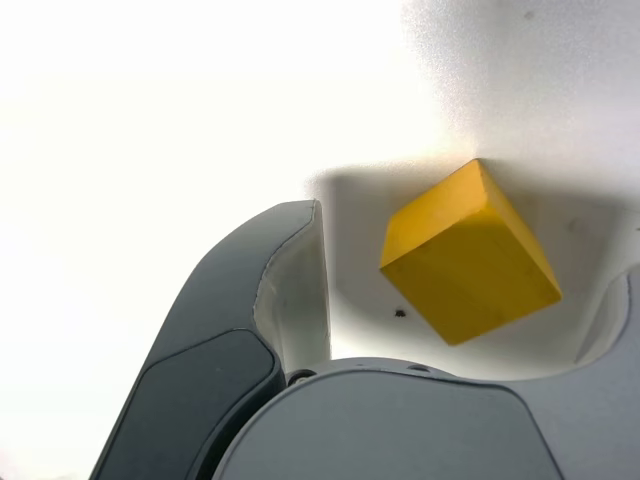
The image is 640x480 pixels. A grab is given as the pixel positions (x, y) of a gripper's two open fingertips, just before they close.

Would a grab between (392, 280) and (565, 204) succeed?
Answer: Yes

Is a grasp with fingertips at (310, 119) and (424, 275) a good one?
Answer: No

